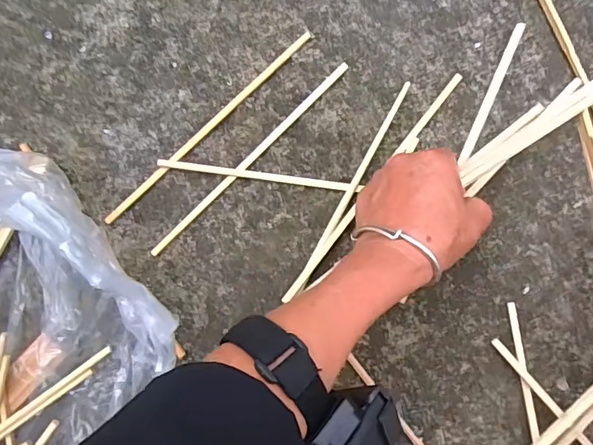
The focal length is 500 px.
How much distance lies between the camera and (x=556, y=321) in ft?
1.34

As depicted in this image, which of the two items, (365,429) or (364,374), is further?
(364,374)

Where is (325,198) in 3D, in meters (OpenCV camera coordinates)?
(0.025, -0.020, 0.421)

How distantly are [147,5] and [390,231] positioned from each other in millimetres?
289

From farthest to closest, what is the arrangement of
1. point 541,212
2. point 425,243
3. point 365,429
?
1. point 541,212
2. point 425,243
3. point 365,429

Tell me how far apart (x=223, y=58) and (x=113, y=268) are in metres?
0.20

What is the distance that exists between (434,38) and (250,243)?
22.8 centimetres

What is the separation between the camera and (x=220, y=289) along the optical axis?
0.43 m

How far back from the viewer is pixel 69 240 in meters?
0.30

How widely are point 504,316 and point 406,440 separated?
13.2 centimetres

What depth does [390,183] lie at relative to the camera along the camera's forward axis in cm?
34.8

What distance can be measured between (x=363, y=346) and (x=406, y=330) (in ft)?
0.12

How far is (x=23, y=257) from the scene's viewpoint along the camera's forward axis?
43.5cm

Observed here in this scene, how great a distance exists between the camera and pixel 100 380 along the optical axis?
431 millimetres

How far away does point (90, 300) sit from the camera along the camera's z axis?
16.47 inches

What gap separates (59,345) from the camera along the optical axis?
420 mm

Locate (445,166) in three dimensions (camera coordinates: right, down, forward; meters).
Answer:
(0.101, -0.038, 0.338)

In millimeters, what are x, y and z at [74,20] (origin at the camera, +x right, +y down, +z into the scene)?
(-194, -177, 436)

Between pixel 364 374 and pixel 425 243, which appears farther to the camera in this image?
pixel 364 374

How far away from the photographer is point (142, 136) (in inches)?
17.05

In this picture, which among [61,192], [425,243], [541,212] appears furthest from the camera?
[541,212]

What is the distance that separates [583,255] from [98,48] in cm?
44.3

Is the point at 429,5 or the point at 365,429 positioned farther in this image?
the point at 429,5
